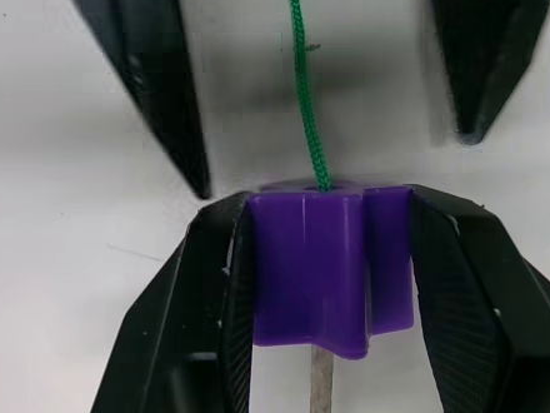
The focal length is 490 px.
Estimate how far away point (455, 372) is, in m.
0.073
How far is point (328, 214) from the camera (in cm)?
8.7
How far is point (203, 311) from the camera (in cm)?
6.3
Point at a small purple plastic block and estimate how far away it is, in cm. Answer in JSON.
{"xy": [334, 273], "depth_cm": 8.6}
